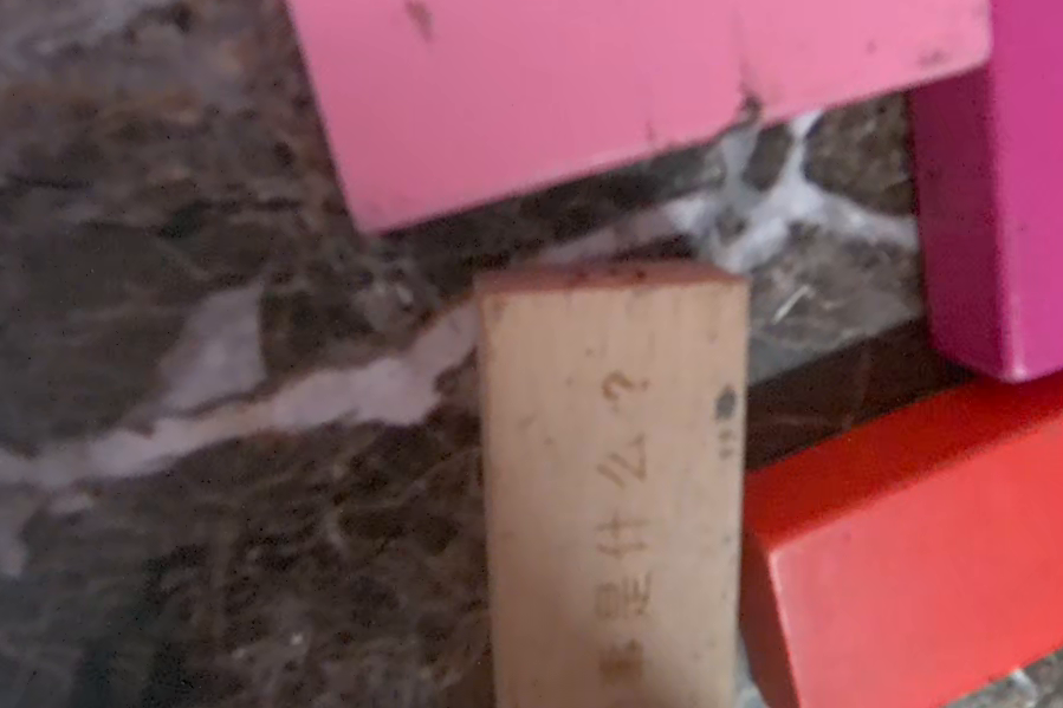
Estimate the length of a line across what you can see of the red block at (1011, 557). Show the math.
Real size ≈ 3.3 cm
Edges: (930, 394), (1057, 650)
Apparent size = √((1057 − 930)² + (650 − 394)²) = 286 px
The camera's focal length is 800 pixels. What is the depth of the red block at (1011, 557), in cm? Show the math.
Depth = focal length × real size / apparent size = 800 × 3.3 / 286 = 9.2 cm
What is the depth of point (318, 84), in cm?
6.1
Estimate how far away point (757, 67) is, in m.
0.069
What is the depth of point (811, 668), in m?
0.087
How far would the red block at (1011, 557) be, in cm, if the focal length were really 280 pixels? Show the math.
Depth = focal length × real size / apparent size = 280 × 3.3 / 286 = 3.2 cm
